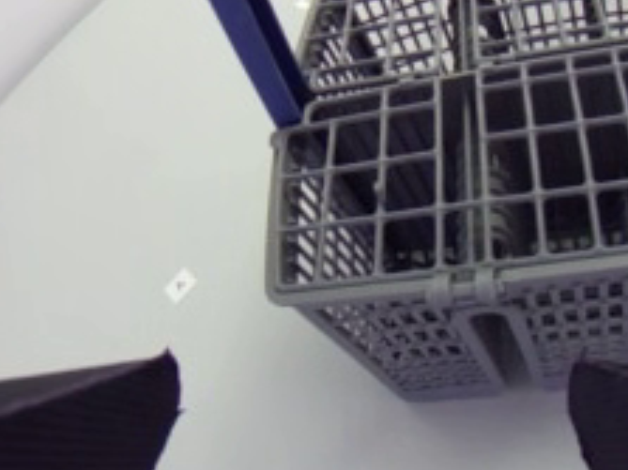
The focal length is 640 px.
[request] What's the camera's distance to the point at [215, 327]? Report lengths in cm.
[reply] It's 33.9 cm away.
[request] how far is the point at [384, 389] from the point at [375, 423] in real life
Report lengths in cm.
[reply] 1.6 cm or so.
[request] Is the point at [573, 57] less than 30 cm from the camera? Yes or no?
[reply] yes
[request] Distance from the point at [446, 285] to the point at [330, 294]? Report lengths in cm.
[reply] Around 3.4 cm, point to point.
